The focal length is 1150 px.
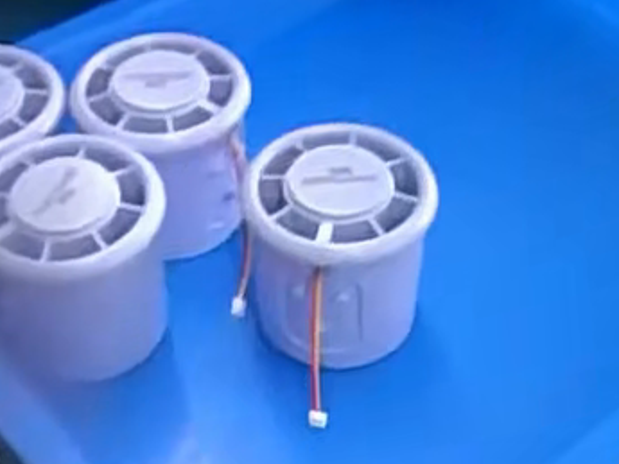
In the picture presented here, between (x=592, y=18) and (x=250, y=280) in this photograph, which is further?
(x=592, y=18)

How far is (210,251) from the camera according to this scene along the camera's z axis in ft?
1.289

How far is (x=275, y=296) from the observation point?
1.132 ft

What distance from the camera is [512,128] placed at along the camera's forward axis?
49.4cm

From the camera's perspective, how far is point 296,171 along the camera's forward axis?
0.341 meters

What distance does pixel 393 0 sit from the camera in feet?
1.658

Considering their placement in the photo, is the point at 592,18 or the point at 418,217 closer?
the point at 418,217

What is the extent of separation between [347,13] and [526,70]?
0.264 feet

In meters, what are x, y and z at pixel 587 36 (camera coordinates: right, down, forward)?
(0.111, -0.078, 0.464)

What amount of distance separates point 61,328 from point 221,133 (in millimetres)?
79

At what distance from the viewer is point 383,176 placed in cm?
33.7

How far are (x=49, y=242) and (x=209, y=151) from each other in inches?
2.59

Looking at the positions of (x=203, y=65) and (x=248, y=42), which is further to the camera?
(x=248, y=42)

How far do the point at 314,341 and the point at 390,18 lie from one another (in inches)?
8.23

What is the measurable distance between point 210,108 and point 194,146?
0.015 meters

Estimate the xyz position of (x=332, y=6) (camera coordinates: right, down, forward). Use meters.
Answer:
(0.010, -0.097, 0.497)

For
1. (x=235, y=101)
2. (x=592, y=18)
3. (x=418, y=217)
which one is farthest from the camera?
(x=592, y=18)

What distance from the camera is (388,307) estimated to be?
0.357 metres

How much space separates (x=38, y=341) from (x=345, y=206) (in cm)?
10.2

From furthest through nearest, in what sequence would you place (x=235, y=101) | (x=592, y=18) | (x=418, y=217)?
(x=592, y=18)
(x=235, y=101)
(x=418, y=217)

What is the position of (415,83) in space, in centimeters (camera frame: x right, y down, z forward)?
(4.7, -6.6, 51.0)

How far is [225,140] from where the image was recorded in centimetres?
36.7

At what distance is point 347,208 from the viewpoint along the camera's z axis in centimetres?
33.0
